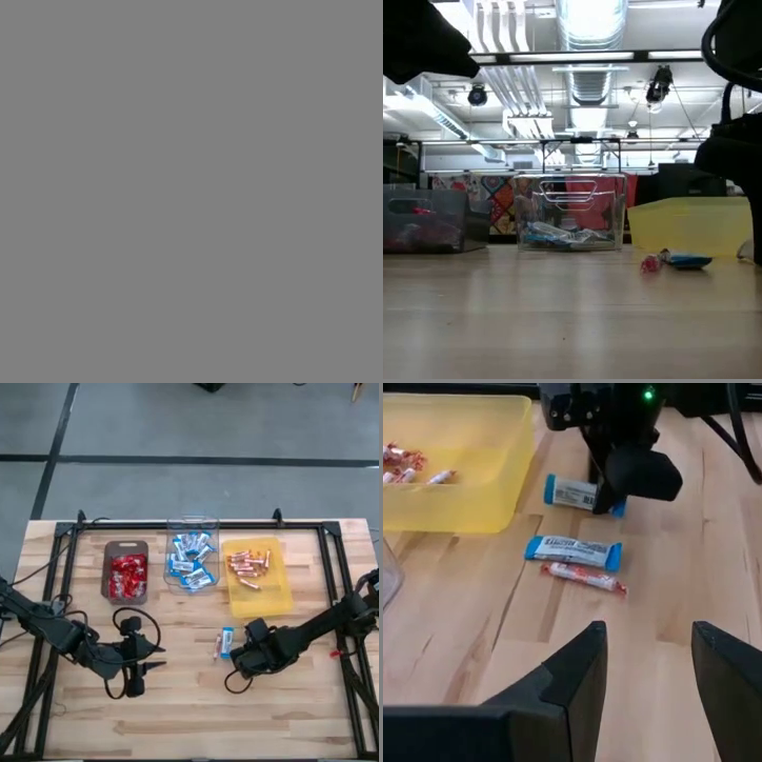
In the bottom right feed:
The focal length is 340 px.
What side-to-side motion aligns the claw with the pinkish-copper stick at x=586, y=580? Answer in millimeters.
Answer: Left: 41 millimeters
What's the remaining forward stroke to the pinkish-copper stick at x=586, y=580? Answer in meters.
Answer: 0.20 meters
